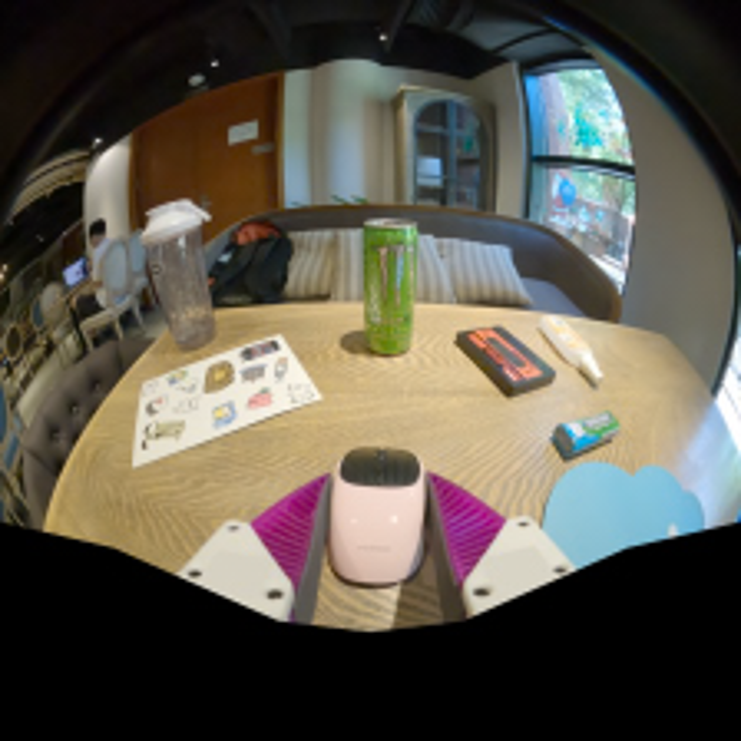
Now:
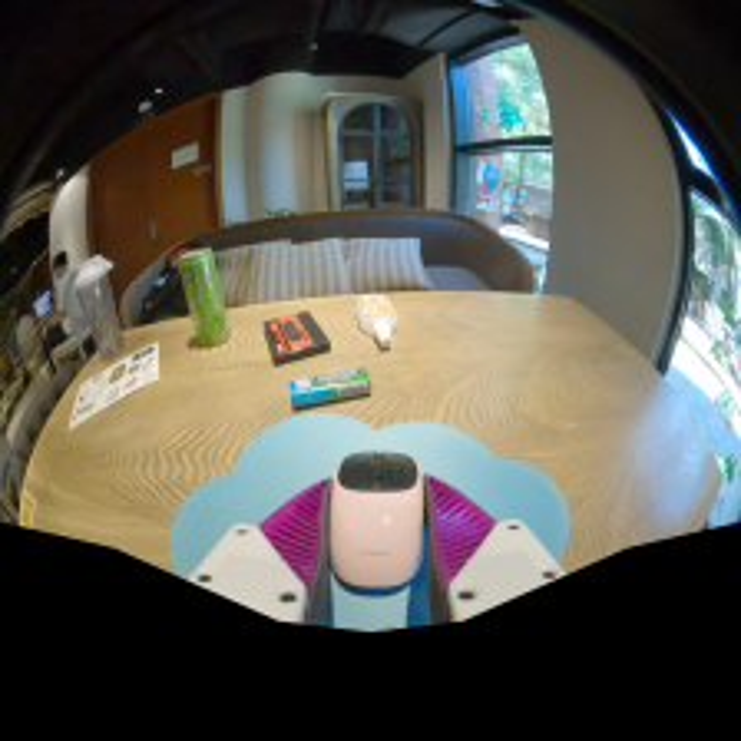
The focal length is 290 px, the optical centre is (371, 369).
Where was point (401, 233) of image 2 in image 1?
[491, 239]
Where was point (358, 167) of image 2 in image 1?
[432, 163]
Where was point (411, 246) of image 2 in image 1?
[506, 254]
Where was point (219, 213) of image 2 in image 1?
[280, 195]
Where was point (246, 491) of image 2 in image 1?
hidden
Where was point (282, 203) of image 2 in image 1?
[350, 191]
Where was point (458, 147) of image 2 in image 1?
[534, 157]
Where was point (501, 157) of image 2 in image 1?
[577, 174]
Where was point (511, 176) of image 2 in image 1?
[587, 195]
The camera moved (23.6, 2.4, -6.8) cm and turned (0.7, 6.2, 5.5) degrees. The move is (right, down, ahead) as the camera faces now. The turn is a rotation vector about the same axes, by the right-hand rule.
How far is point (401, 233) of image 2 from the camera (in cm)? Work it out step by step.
Match in image 1: (491, 239)
Lens distortion: too large to triangulate
Estimated depth ≈ 129.7 cm
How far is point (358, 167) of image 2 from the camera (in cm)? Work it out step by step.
Match in image 1: (432, 163)
Lens distortion: too large to triangulate
Estimated depth ≈ 197.4 cm
